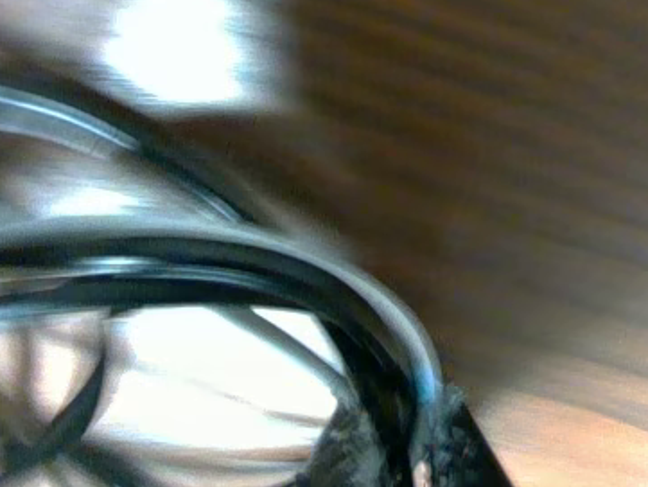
depth to the point at (519, 103) - 6.6 centimeters
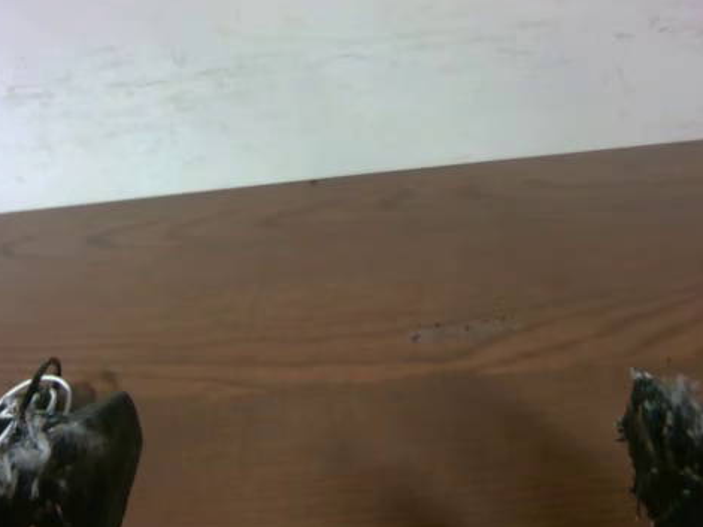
depth to the point at (617, 359) - 30.5 centimeters
